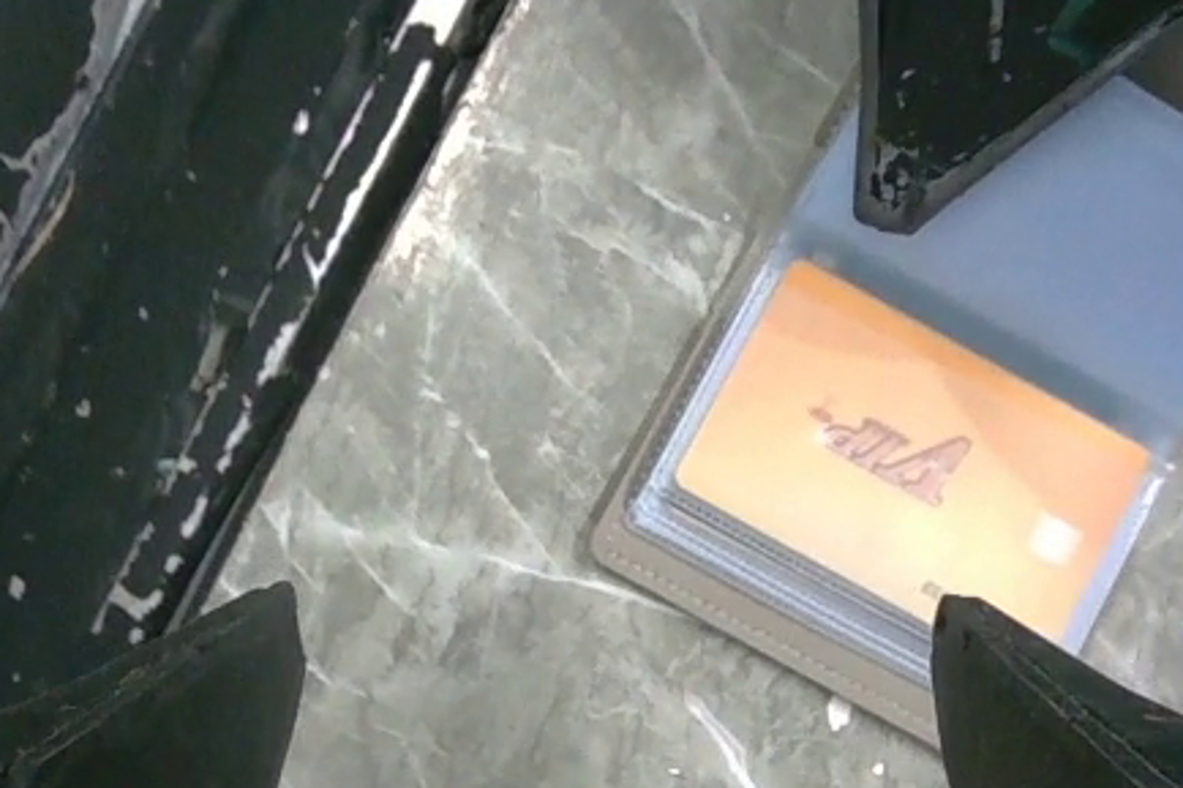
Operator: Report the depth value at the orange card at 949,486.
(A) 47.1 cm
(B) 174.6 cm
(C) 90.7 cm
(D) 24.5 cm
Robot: (D) 24.5 cm
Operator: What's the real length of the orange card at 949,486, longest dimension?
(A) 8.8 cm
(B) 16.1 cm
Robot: (A) 8.8 cm
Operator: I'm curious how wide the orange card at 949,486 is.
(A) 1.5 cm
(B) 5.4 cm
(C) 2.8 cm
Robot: (B) 5.4 cm
